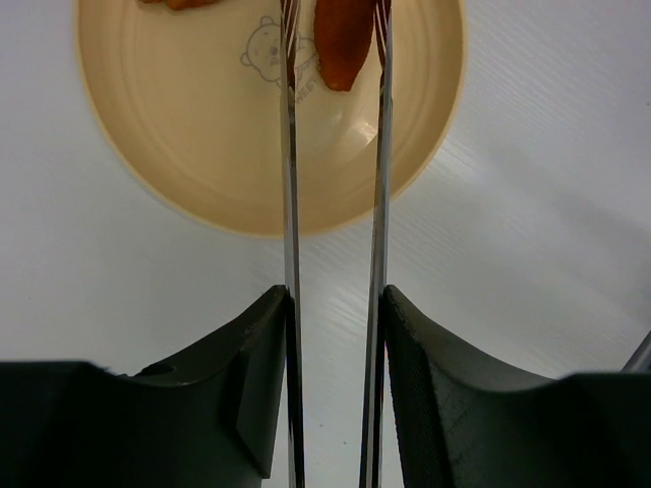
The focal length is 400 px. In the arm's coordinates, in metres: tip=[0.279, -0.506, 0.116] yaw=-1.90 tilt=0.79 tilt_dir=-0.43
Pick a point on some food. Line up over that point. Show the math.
Food: pixel (342, 20)
Spot straight below the gripper: (320, 262)
Offset right in the picture ≈ 0.011 m
Offset up in the picture ≈ 0.133 m
Picture right, in the arm's axes = (cos(yaw), sin(yaw)) = (cos(-1.90), sin(-1.90)) = (-0.323, -0.946)
Picture up, in the arm's axes = (-sin(yaw), cos(yaw)) = (0.946, -0.323)
Move = offset right × picture right + offset up × picture up = 0.011 × (-0.323, -0.946) + 0.133 × (0.946, -0.323) = (0.122, -0.053) m
New position = tip + move = (0.279, -0.506) + (0.122, -0.053) = (0.401, -0.559) m
Length of the move = √(0.122² + (-0.053)²) = 0.133 m
Lined up to begin with (within 0.02 m)? 0.133 ≥ 0.02, so no
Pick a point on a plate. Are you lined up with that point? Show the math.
Plate: pixel (184, 92)
Spot straight below the gripper: (320, 262)
Offset right in the picture ≈ -0.076 m
Offset up in the picture ≈ 0.100 m
Picture right, in the arm's axes = (cos(yaw), sin(yaw)) = (cos(-1.90), sin(-1.90)) = (-0.323, -0.946)
Picture up, in the arm's axes = (-sin(yaw), cos(yaw)) = (0.946, -0.323)
Move = offset right × picture right + offset up × picture up = -0.076 × (-0.323, -0.946) + 0.100 × (0.946, -0.323) = (0.119, 0.040) m
New position = tip + move = (0.279, -0.506) + (0.119, 0.040) = (0.398, -0.466) m
Length of the move = √(0.119² + 0.040²) = 0.126 m
Lined up (within 0.02 m)? 0.126 ≥ 0.02, so no
